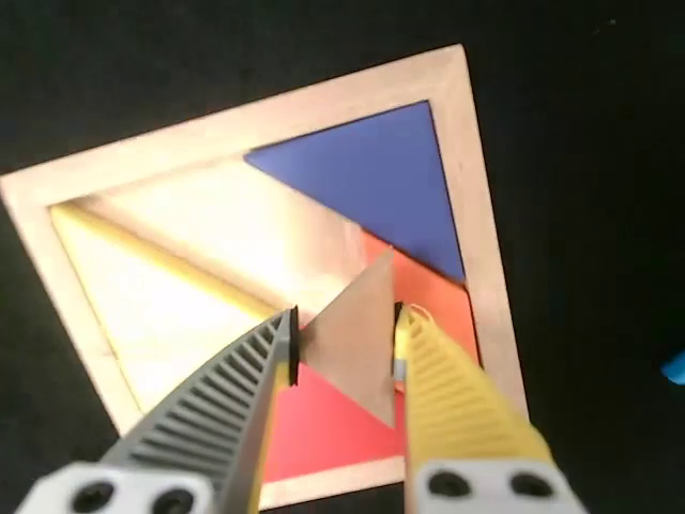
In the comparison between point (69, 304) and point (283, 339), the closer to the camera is point (283, 339).
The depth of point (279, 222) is 14 cm.
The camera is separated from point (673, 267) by 14 cm.
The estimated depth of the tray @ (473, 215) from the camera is 13 cm.
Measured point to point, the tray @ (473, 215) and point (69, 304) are 12 cm apart.
